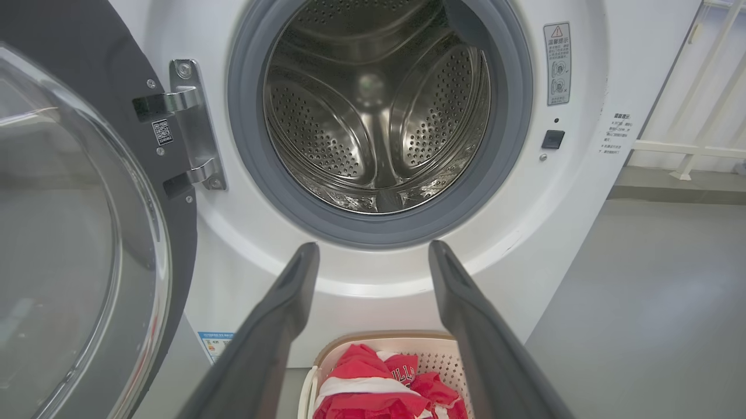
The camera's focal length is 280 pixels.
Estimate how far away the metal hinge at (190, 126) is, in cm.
30.3
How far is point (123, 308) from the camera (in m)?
0.22
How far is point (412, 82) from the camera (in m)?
0.62
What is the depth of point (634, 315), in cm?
73.8
